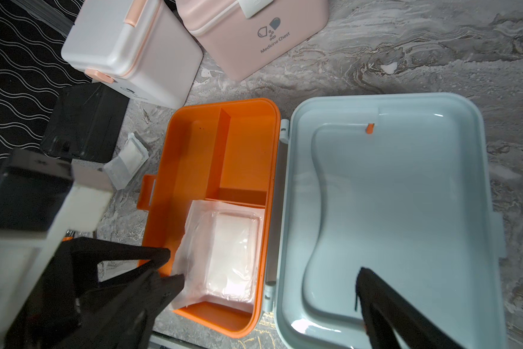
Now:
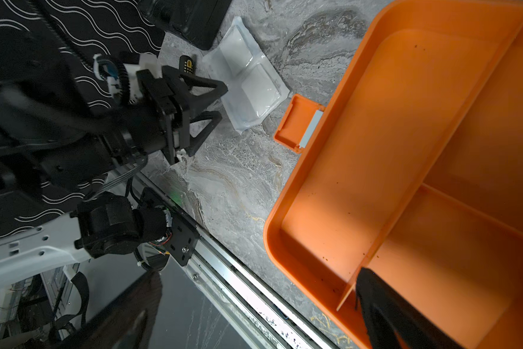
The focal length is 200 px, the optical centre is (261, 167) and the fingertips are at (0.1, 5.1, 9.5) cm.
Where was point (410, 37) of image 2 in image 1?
[197, 124]
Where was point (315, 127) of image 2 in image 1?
[154, 190]
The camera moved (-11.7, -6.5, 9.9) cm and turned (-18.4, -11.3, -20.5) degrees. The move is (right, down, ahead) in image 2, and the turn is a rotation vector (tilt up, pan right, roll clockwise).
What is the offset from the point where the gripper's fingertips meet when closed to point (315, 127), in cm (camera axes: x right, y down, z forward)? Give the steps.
Match in image 1: (154, 190)
Lens distortion: small
Corrected for the turn = (154, 190) rotated by (18.4, 11.3, 20.5) degrees = (207, 96)
Disparity in x = 207 - 315 = -108 px
Pixels from centre = 207 - 261 = -54 px
Depth = (focal length * move right - pixels from centre * move ahead) / disparity = (200 * (-11.7) - (-54) * 9.9) / (-108) = (-2340 - (-534.6)) / (-108) = -1805.4 / (-108) = 16.7 cm
Right of the camera = (x - centre x) * depth / focal length = (315 - 261) * 16.7 / 200 = 4.5 cm
Down from the camera = (y - centre y) * depth / focal length = (127 - 167) * 16.7 / 200 = -3.3 cm
From the fingertips = (right, down, depth) - fingertips = (4.5, -3.3, 16.7) - (0.1, 5.1, 9.5) = (4.4, -8.4, 7.2) cm
Would the fingertips close on that exact spot? no
